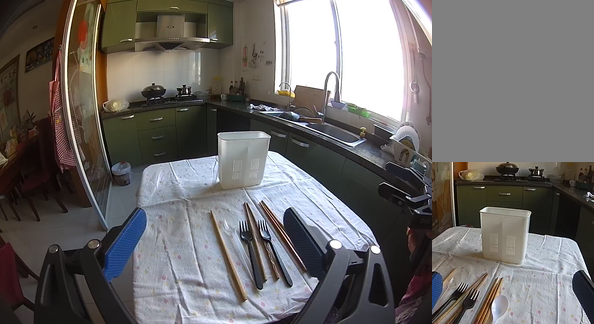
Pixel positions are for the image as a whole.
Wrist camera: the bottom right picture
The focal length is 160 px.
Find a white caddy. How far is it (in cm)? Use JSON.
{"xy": [504, 235], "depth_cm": 46.1}
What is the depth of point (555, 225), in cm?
186.4
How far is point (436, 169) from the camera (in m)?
1.445
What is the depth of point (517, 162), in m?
2.347
